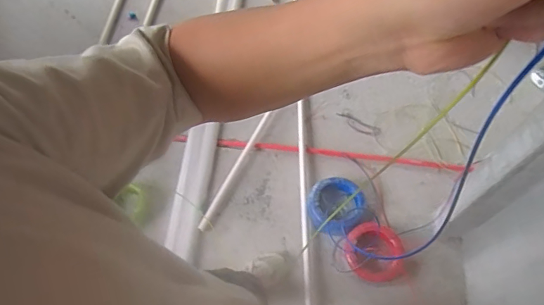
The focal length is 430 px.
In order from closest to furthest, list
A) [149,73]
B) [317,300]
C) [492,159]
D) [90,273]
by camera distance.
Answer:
1. [90,273]
2. [149,73]
3. [492,159]
4. [317,300]

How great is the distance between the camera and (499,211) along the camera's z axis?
4.489ft

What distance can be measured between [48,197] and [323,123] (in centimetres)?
164.2

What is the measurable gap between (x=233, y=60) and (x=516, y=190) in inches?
47.16

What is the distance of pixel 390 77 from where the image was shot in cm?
189.3

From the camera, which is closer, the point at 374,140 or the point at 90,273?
the point at 90,273

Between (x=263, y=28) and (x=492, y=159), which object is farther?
(x=492, y=159)

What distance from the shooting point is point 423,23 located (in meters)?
0.217

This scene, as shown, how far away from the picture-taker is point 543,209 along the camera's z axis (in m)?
1.146

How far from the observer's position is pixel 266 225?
162.1cm

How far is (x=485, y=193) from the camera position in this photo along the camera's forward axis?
4.127ft

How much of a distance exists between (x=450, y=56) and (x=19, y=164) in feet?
0.790

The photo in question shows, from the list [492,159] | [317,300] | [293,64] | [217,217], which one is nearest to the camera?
[293,64]

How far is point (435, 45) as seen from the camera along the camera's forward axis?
0.741ft

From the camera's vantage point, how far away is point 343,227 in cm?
156.0

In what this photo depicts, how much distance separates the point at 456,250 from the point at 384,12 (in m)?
1.521

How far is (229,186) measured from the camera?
1706 mm

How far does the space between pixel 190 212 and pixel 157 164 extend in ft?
0.833

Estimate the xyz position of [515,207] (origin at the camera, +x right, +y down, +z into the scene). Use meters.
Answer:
(0.722, 0.164, 1.278)

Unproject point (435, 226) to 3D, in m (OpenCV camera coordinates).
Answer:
(0.572, 0.260, 1.505)

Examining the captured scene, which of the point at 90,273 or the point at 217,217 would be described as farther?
the point at 217,217

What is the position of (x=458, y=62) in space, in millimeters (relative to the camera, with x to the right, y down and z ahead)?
(102, -50, 237)

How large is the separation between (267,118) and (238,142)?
153 mm
